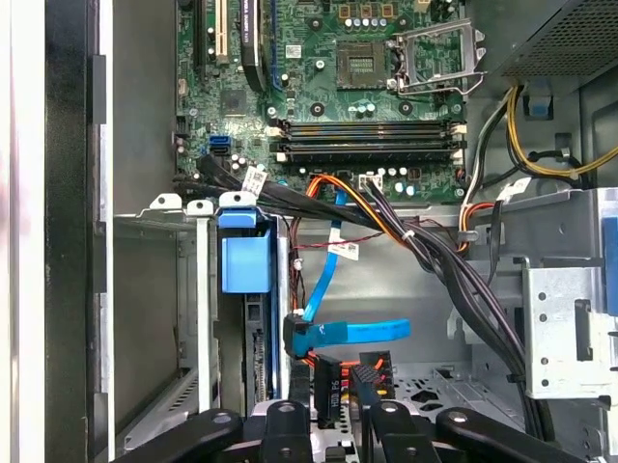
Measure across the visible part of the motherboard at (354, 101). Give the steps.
Physical size: about 24.4 cm
Edges: (178, 101), (463, 101)
Size in pixels = 463 - 178 = 285 px
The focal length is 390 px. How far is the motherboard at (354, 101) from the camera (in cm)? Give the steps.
Distance from the camera = focal length * physical size / size in pixels = 390 * 24.4 / 285 = 33.4 cm
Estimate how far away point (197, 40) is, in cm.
31.9
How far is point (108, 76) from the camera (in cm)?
17.4
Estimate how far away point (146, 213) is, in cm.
18.8
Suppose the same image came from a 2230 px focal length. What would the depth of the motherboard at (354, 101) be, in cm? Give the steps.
Distance from the camera = focal length * physical size / size in pixels = 2230 * 24.4 / 285 = 190.9 cm
